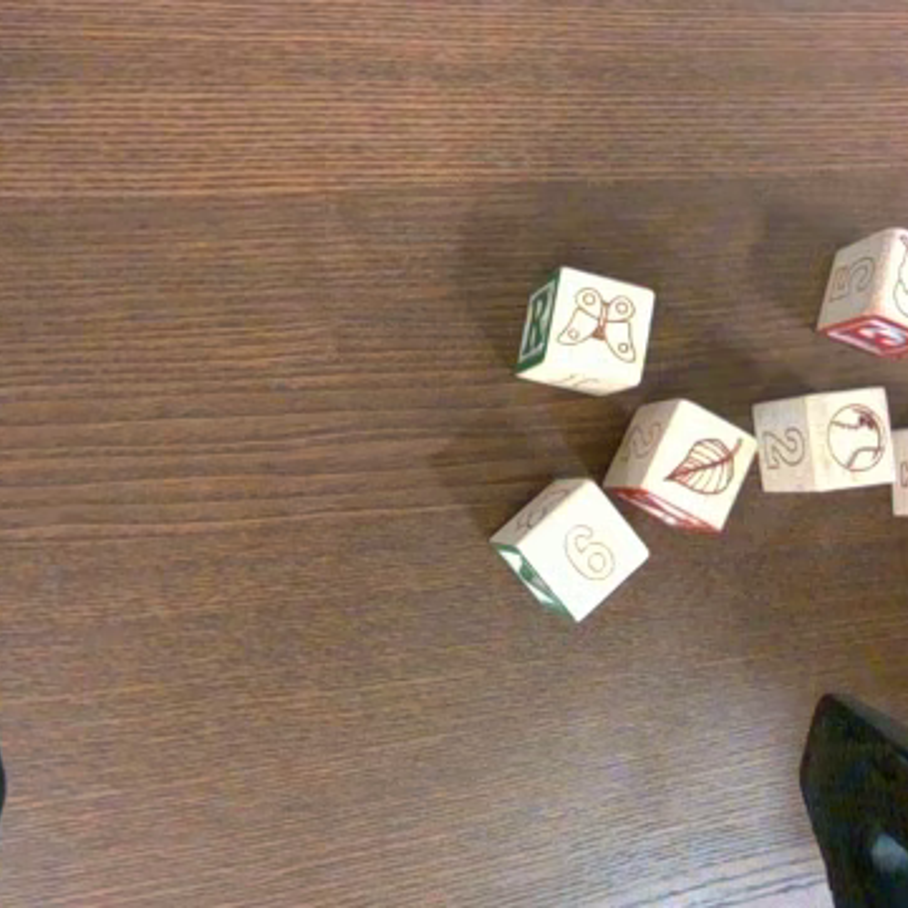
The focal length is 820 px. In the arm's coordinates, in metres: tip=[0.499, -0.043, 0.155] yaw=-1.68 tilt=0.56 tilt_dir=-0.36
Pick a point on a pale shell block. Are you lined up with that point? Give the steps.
Pale shell block: pixel (571, 551)
Spot straight below the gripper: (323, 609)
Error right in the image ≈ 0.069 m
Error up in the image ≈ 0.020 m
Image right, in the arm's axes = (cos(yaw), sin(yaw)) = (cos(-1.68), sin(-1.68)) = (-0.109, -0.994)
Image up, in the arm's axes = (-sin(yaw), cos(yaw)) = (0.994, -0.109)
Move = error right · image right + error up · image up = 0.069 · (-0.109, -0.994) + 0.020 · (0.994, -0.109) = (0.012, -0.071) m
New position = tip + move = (0.499, -0.043) + (0.012, -0.071) = (0.511, -0.114) m
Distance to move = √(0.012² + (-0.071)²) = 0.072 m
Lined up (within 0.02 m)? 0.072 ≥ 0.02, so no
